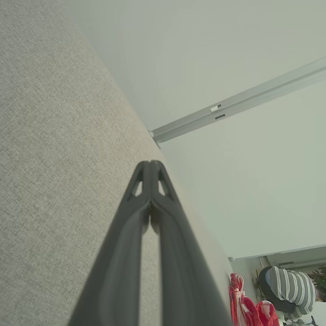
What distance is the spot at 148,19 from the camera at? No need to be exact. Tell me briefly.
Somewhere near 56 cm.
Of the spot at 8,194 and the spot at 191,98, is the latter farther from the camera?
Yes
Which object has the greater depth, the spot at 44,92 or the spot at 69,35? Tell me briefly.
The spot at 69,35, it's more distant.
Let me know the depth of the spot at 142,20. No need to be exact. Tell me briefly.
It's roughly 56 cm from the lens.
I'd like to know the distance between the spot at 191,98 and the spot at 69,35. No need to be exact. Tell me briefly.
48 cm
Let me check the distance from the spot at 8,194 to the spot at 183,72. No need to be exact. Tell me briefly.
Somewhere around 61 cm.
